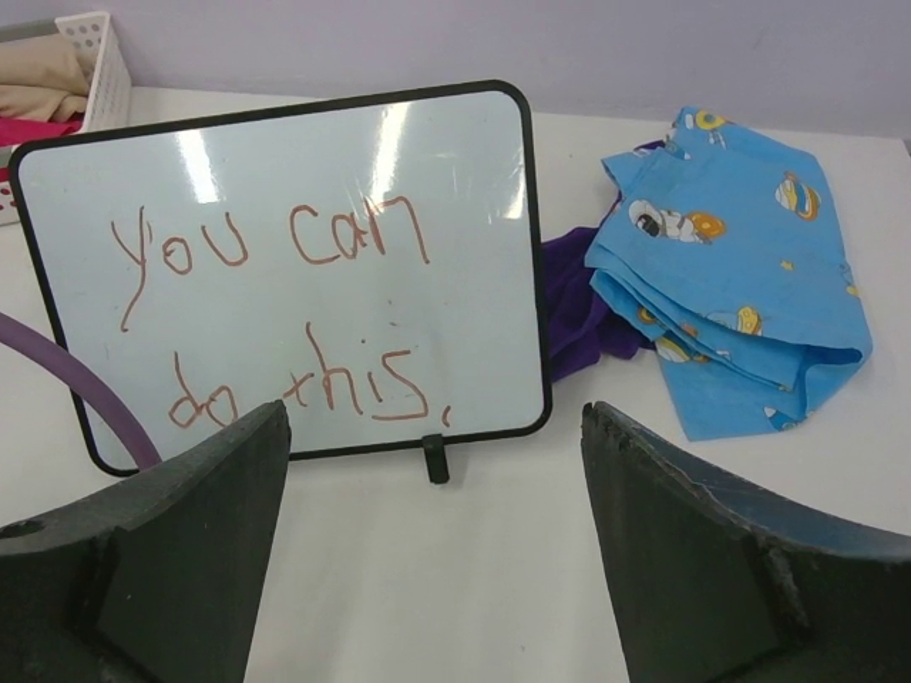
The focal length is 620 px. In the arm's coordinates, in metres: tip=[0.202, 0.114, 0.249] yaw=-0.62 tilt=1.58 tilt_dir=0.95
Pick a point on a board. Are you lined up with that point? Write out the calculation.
Board: at (285, 252)
Going straight down, the gripper lands at: (467, 659)
Error right in the image: about -0.097 m
Error up in the image: about 0.188 m
Image right, in the arm's axes = (cos(yaw), sin(yaw)) = (cos(-0.62), sin(-0.62)) = (0.814, -0.581)
Image up, in the arm's axes = (-sin(yaw), cos(yaw)) = (0.581, 0.814)
Move = error right * image right + error up * image up = -0.097 * (0.814, -0.581) + 0.188 * (0.581, 0.814) = (0.030, 0.209) m
Target = tip + move = (0.202, 0.114) + (0.030, 0.209) = (0.232, 0.323) m
Distance to move = sqrt(0.030^2 + 0.209^2) = 0.211 m
Lined up (within 0.02 m)? 0.211 >= 0.02, so no
